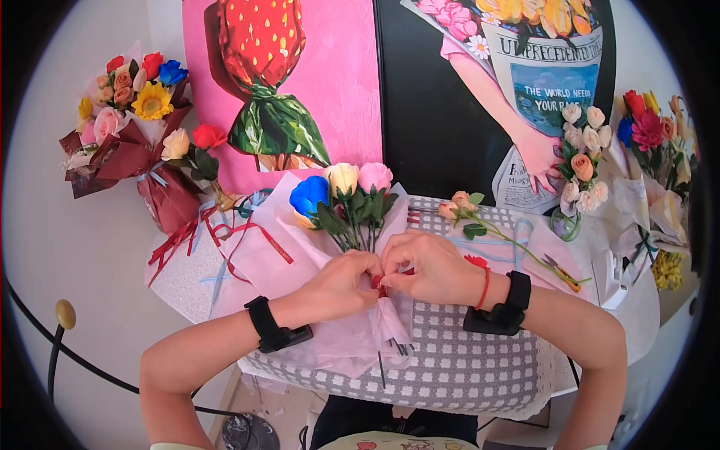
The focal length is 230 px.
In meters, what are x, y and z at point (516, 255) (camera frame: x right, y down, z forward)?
(0.270, 0.060, 0.315)

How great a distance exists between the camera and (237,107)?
38.4 cm

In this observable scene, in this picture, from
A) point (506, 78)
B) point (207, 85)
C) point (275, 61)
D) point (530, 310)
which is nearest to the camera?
point (530, 310)

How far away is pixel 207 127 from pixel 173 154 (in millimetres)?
90

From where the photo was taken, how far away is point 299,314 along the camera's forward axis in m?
0.20

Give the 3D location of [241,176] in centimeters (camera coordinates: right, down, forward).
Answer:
(-27.4, -10.5, 50.0)

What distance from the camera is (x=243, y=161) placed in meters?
0.47

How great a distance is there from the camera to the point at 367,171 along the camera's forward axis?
367mm

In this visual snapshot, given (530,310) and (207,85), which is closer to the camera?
(530,310)

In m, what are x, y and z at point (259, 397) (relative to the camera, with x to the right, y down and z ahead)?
(-0.456, 0.846, 0.788)

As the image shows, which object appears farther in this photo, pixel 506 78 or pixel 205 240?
pixel 205 240

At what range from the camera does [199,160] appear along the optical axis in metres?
0.40

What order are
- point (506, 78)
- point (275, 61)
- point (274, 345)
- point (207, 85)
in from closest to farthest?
point (274, 345), point (506, 78), point (275, 61), point (207, 85)

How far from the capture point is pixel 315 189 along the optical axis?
32.5 centimetres

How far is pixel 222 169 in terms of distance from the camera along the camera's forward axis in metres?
0.51

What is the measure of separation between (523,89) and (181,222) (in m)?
0.74

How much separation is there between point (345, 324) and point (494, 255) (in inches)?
10.10

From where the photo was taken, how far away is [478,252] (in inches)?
13.27

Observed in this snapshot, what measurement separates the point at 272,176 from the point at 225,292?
26.2 cm

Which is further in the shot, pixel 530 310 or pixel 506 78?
pixel 506 78

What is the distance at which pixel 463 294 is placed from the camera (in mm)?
193

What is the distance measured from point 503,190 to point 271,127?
1.548ft

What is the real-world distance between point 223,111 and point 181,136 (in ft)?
0.36
